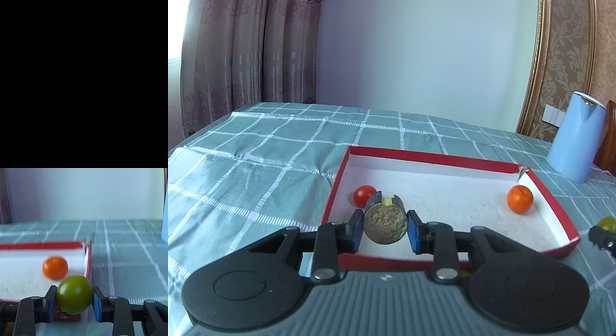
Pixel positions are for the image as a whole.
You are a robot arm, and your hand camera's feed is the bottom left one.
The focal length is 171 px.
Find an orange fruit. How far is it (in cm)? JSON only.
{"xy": [55, 267], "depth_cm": 28.1}
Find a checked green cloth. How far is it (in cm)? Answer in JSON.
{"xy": [156, 279], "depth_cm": 27.0}
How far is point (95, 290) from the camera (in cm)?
12.6
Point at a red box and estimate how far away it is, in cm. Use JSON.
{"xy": [87, 265], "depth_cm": 27.8}
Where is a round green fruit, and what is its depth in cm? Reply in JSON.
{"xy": [75, 293], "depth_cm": 12.2}
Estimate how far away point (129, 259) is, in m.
0.347
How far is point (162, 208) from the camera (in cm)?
97.4
